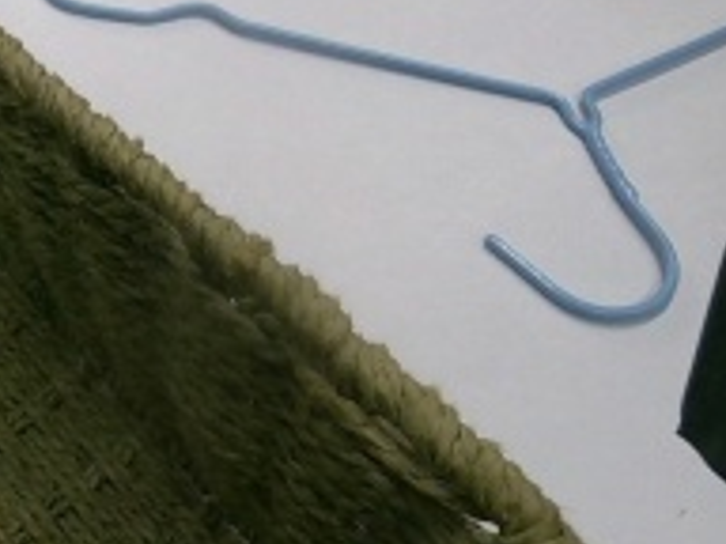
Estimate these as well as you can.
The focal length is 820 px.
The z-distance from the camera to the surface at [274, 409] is 12.4 centimeters.
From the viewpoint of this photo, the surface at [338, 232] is 27.1 centimeters away.
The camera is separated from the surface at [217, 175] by 27.9 centimeters.
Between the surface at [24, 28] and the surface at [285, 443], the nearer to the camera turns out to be the surface at [285, 443].
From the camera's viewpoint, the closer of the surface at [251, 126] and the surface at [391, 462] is the surface at [391, 462].
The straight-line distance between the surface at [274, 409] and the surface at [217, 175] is 16.8 centimeters.
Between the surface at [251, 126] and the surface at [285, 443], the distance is 18.6 centimeters.
